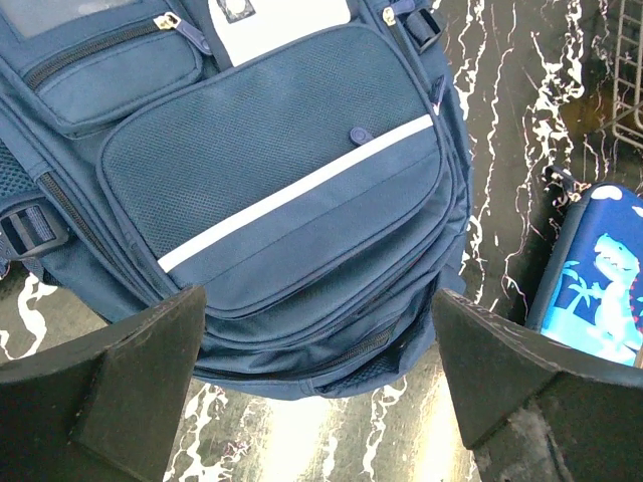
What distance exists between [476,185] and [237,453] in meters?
0.319

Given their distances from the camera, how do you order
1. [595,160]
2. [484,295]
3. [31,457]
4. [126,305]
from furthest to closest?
[595,160]
[484,295]
[126,305]
[31,457]

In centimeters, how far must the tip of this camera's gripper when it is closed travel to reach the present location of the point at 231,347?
12.6

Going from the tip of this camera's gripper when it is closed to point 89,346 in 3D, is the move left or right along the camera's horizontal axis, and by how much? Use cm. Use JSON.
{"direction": "left", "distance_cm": 5.0}

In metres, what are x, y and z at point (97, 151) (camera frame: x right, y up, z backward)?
(-0.147, 0.061, -0.254)

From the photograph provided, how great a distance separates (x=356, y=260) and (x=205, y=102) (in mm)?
151

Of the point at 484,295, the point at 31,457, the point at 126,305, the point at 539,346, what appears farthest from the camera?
the point at 484,295

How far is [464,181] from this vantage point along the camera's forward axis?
32.6 cm

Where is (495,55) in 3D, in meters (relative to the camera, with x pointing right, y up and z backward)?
(0.187, 0.205, -0.420)

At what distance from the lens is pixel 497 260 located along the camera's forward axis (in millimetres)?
375

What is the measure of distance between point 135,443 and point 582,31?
0.588m

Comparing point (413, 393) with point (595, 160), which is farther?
point (595, 160)

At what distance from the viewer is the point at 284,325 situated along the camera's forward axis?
0.850ft

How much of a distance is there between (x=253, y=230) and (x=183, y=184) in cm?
5.4

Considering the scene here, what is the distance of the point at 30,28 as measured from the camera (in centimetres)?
25.0

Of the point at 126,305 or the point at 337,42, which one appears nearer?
the point at 126,305

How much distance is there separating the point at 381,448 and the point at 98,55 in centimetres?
35.7

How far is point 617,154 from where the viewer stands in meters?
0.436

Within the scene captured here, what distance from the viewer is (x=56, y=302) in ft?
0.927

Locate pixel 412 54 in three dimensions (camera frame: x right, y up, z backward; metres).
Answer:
(0.076, 0.162, -0.332)

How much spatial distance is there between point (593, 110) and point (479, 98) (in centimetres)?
14.8

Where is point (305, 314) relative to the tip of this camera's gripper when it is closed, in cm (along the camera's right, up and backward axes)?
(-0.9, -2.8, -11.3)

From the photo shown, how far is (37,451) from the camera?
0.206ft

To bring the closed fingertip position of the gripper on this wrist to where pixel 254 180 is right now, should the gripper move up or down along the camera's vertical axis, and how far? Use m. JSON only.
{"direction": "up", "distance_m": 0.063}

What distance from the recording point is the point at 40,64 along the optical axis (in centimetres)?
24.5

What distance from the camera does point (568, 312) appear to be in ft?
1.102
